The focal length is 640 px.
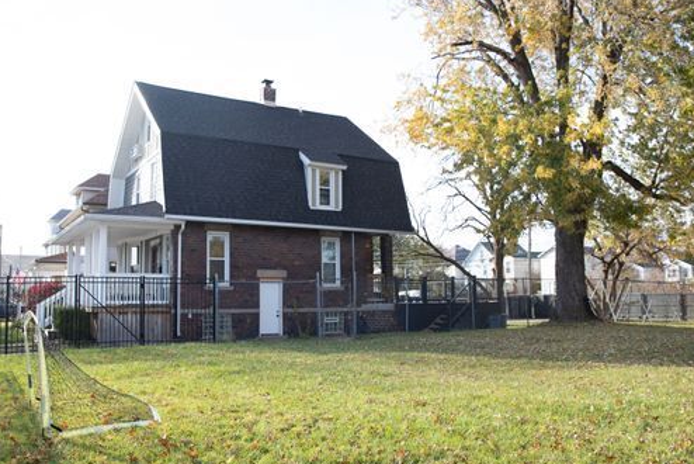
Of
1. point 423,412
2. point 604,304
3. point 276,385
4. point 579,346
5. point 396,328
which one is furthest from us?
point 604,304

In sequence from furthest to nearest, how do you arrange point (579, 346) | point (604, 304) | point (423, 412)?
1. point (604, 304)
2. point (579, 346)
3. point (423, 412)

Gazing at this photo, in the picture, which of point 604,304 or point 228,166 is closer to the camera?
point 228,166

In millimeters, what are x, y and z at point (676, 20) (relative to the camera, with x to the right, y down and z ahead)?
(8839, -5679, 17848)

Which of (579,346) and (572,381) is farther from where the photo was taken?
(579,346)

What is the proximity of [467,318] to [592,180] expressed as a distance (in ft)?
29.6

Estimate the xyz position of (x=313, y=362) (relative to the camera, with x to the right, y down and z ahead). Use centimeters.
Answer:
(-68, 265, 1301)

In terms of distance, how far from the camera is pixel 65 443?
626 centimetres

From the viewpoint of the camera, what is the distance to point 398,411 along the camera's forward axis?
25.3 feet

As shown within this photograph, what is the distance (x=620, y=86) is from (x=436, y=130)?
5.51 meters

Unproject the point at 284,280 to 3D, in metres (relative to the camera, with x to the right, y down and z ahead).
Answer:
(-2.16, 1.67, 22.02)

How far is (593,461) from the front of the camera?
5.97 meters

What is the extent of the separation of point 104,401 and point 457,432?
4.42m

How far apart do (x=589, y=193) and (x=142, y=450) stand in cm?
1630

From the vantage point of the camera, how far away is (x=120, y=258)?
28.3 m

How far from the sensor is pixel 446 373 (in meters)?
11.6

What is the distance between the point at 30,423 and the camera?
23.3ft

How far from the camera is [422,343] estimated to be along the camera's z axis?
17.5m

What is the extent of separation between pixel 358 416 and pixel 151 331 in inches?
525

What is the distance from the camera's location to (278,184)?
22.9 metres

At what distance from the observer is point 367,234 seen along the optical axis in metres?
25.3

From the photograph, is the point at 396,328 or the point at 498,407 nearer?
the point at 498,407

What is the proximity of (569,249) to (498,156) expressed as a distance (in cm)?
500
